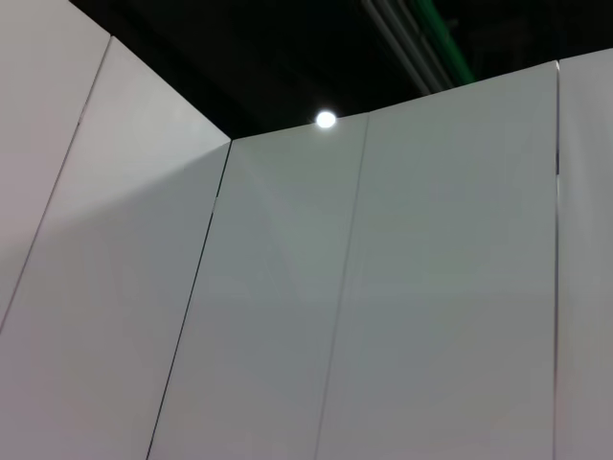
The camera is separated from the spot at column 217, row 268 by 1.33 meters.
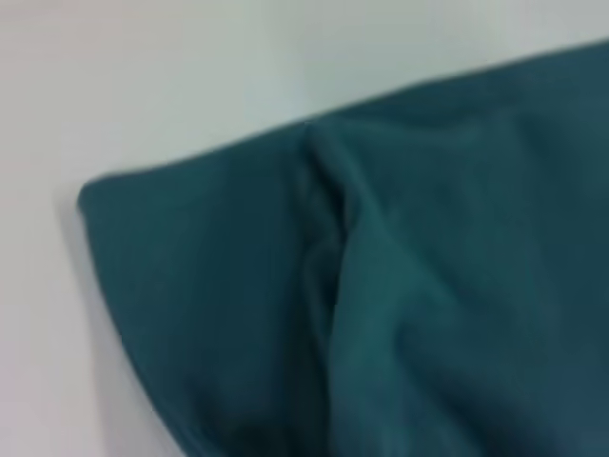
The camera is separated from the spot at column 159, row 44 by 0.30 meters.
